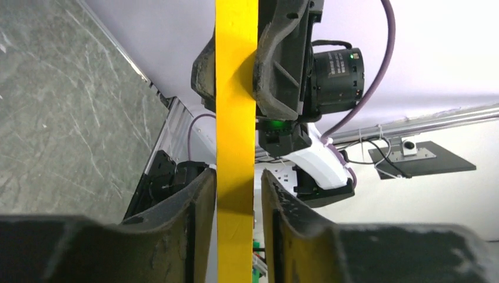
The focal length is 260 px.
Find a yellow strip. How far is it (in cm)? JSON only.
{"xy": [236, 17], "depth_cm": 11.7}
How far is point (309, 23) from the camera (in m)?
0.190
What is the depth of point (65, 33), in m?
0.470
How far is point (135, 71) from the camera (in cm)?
62.5
